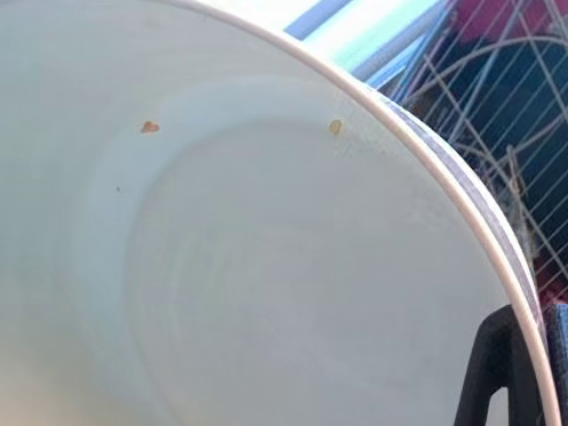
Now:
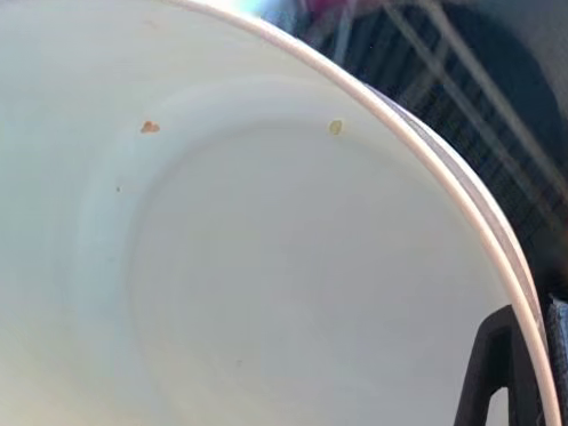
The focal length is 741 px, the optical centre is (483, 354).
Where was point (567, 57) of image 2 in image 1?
out of view
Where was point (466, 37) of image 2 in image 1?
out of view
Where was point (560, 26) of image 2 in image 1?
out of view
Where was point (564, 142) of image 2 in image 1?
out of view
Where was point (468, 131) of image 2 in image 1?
out of view
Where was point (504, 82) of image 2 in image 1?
out of view
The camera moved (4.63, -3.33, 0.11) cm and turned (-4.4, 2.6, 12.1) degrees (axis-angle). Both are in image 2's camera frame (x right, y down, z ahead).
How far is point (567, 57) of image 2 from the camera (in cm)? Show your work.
In image 1: out of view, so can't triangulate
Depth: about 93.9 cm
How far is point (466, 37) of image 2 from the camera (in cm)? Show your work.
In image 1: out of view, so can't triangulate
Depth: about 86.8 cm
